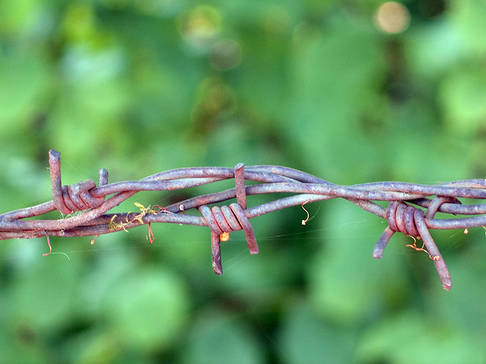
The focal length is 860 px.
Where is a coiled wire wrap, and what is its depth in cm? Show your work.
Location: (229, 220)
Endpoints: (219, 273), (241, 163)
Apparent span = √((241 - 219)² + (273 - 163)²) = 112 px
Physical span ≈ 2.8 cm
Depth = focal length · physical span / apparent span = 860 · 2.8 / 112 = 21.5 cm
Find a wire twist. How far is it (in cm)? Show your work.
Location: (75, 190)
Endpoints: (49, 167), (99, 206)
Apparent span = √((99 - 49)² + (206 - 167)²) = 63 px
Physical span ≈ 1.6 cm
Depth = focal length · physical span / apparent span = 860 · 1.6 / 63 = 21.8 cm
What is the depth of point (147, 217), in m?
0.223
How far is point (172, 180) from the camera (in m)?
0.217
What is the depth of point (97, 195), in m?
0.213
